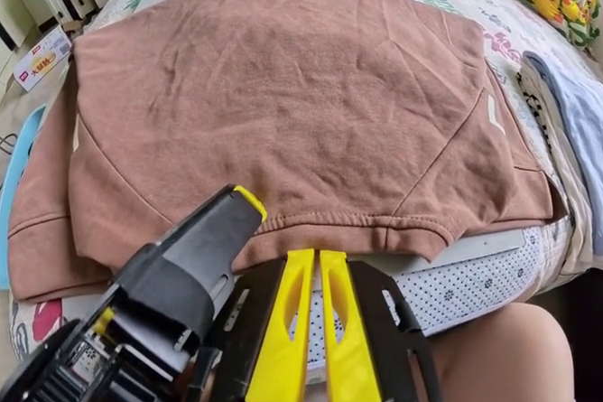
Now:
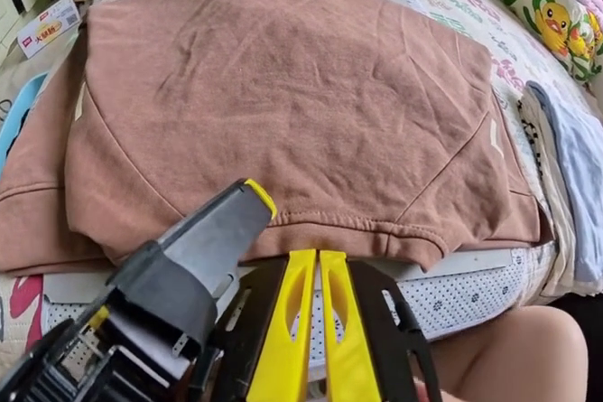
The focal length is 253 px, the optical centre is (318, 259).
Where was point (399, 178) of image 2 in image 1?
[394, 168]
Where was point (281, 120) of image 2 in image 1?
[267, 125]
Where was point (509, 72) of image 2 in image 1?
[504, 45]
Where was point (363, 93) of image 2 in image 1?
[348, 86]
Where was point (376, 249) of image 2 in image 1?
[376, 244]
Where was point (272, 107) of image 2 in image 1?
[258, 114]
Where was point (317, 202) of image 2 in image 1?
[311, 203]
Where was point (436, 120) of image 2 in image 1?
[428, 104]
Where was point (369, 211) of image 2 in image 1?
[365, 206]
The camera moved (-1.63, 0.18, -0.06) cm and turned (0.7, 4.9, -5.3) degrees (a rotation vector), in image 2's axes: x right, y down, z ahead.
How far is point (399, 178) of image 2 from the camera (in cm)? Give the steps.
Same point in image 1: (394, 168)
Lens distortion: small
Corrected for the turn = (394, 168) rotated by (-0.7, -4.9, 5.3) degrees = (378, 180)
Disparity in x = 378 - 399 = -21 px
Pixels from centre = 378 - 318 = 60 px
Depth = (focal length * move right - pixels from centre * move ahead) / disparity = (253 * (-1.63) - 60 * (-0.06)) / (-21) = (-412.39 - (-3.6)) / (-21) = -408.79 / (-21) = 19.5 cm
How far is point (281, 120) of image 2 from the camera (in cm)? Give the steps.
Same point in image 1: (267, 125)
Lens distortion: too large to triangulate
Depth ~ 18.2 cm
